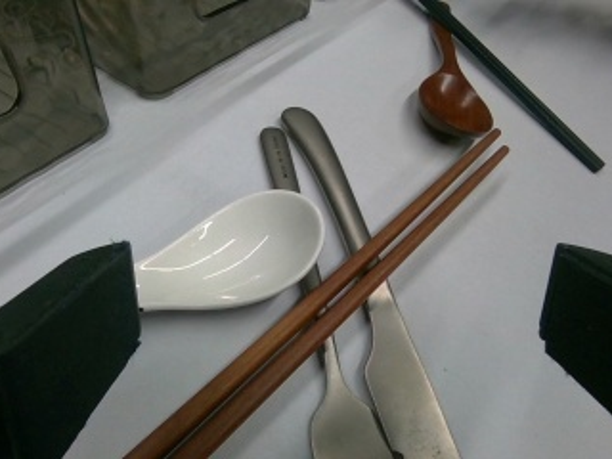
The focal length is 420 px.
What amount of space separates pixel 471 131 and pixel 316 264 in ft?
0.385

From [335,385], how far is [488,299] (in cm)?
7.4

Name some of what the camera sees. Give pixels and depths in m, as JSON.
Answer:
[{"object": "metal knife", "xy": [394, 352], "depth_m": 0.143}, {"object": "metal fork", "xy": [289, 180], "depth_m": 0.185}, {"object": "white ceramic spoon", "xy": [232, 251], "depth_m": 0.149}]

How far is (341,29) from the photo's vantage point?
29.0 centimetres

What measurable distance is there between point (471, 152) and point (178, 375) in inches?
6.44

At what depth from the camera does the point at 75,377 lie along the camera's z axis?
6.6 cm

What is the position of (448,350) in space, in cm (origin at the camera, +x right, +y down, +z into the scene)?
(5.1, 4.4, 15.0)

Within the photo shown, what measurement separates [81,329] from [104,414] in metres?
0.071

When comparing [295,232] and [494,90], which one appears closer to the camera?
[295,232]

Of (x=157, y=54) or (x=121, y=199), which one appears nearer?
(x=121, y=199)

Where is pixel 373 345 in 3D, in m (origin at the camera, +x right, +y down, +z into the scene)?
(0.023, 0.040, 0.143)

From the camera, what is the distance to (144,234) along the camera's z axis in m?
0.163

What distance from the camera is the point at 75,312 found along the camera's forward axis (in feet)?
0.215

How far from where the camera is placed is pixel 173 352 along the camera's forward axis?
13.6 centimetres

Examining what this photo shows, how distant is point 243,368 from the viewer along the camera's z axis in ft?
0.407

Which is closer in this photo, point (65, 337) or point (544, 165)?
point (65, 337)

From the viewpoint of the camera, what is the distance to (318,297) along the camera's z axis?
0.141m

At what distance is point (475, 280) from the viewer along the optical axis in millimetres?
171
